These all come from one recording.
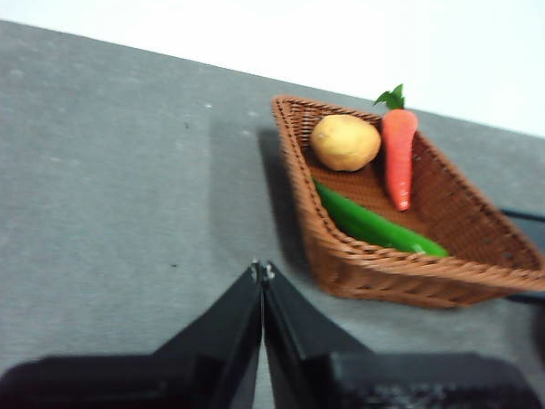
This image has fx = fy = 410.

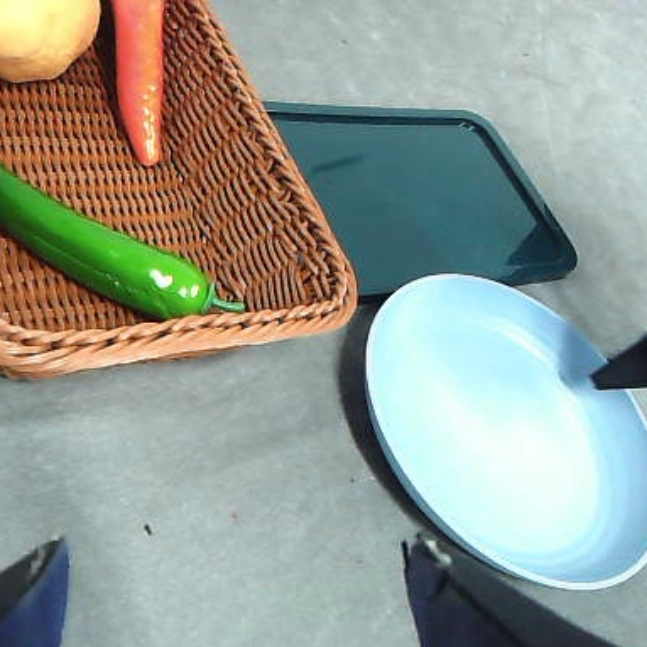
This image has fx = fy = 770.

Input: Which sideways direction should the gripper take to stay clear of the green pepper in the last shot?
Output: right
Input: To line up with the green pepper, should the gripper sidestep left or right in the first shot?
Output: right
